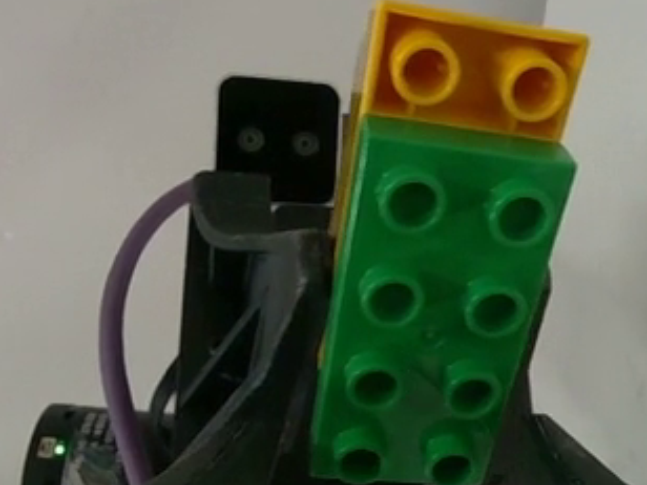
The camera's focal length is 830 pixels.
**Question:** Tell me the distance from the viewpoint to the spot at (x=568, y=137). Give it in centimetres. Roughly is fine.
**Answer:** 56 cm.

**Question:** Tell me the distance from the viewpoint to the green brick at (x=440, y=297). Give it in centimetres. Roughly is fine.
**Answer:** 12 cm.

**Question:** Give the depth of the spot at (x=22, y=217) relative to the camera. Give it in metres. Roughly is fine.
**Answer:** 0.71 m.

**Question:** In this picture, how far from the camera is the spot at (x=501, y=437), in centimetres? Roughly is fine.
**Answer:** 18 cm.

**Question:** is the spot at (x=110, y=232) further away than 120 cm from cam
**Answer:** No.

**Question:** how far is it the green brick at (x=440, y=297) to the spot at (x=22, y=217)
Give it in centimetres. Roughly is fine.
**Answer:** 65 cm.

